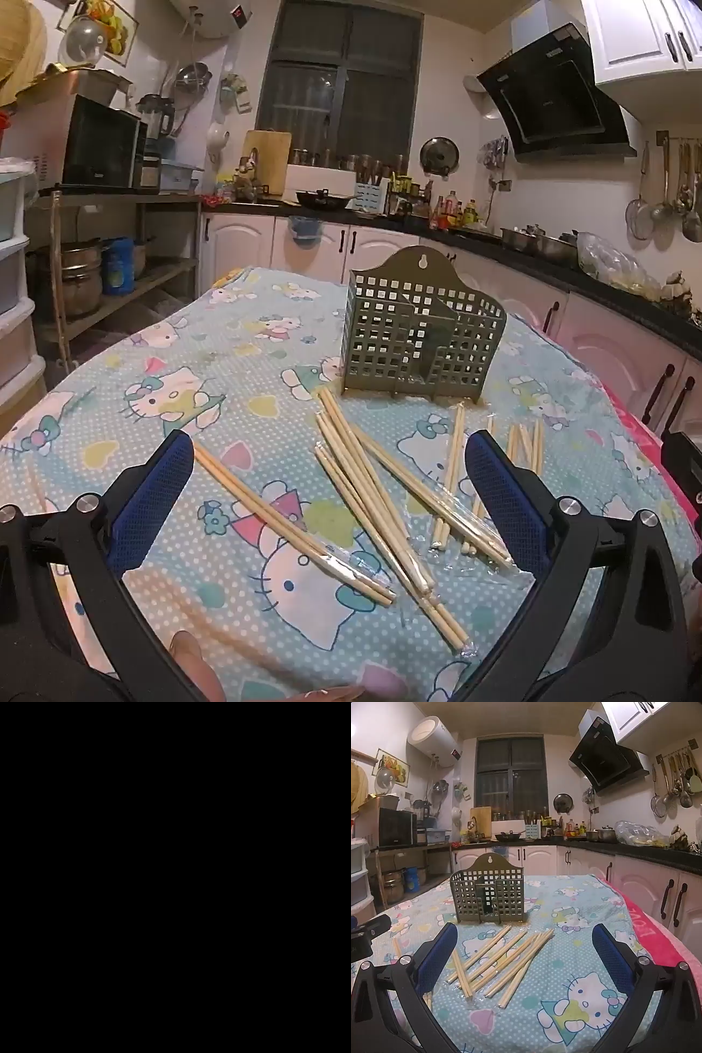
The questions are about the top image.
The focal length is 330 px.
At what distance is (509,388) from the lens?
1.382 feet

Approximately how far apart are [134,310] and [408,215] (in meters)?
1.718

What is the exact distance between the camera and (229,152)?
1.899 metres

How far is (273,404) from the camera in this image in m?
0.314

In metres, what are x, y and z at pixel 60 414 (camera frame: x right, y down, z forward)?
(-0.259, 0.060, 0.210)

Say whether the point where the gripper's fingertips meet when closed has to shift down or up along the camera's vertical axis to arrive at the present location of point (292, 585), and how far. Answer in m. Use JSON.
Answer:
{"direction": "down", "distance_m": 0.100}

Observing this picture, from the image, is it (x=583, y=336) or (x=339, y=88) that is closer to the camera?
(x=583, y=336)

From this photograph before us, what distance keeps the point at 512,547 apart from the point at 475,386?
325 millimetres

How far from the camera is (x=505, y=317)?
341 mm

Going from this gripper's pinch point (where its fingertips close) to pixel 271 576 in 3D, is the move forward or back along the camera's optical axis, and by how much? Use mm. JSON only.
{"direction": "forward", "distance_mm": 22}

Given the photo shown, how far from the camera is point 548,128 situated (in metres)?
1.144

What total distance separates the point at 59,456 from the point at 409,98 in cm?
273.6

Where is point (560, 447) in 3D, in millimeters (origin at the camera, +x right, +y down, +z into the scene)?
(236, 108, 308)

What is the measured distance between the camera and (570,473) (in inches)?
10.56

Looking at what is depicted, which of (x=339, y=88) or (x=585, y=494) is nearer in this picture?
(x=585, y=494)

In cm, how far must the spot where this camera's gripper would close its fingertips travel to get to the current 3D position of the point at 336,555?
10.4

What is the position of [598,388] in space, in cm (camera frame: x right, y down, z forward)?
(42.4, 6.5, 45.0)

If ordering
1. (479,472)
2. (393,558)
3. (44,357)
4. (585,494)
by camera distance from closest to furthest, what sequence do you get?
(479,472) < (393,558) < (585,494) < (44,357)

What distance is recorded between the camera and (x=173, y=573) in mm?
136

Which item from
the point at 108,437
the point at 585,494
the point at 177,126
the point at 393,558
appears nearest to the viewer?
the point at 393,558

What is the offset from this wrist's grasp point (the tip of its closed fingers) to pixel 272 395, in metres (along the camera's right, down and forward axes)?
(-0.069, 0.013, 0.198)

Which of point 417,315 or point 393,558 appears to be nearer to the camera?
point 393,558

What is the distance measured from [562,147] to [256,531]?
5.910 ft

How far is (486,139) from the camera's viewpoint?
6.331ft

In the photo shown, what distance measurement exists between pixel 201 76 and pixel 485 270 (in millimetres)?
1930

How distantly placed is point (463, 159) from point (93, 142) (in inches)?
91.31

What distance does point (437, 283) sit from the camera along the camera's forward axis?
15.53 inches
